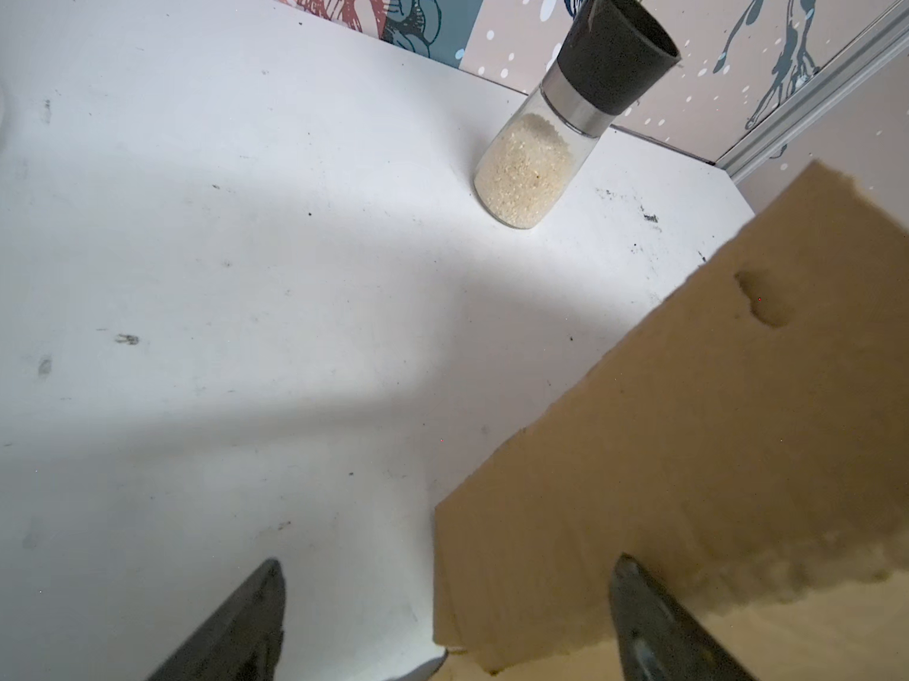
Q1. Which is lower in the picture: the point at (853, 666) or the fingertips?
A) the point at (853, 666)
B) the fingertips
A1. A) the point at (853, 666)

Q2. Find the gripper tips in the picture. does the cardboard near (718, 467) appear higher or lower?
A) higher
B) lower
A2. A) higher

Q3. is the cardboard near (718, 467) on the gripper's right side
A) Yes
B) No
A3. A) Yes

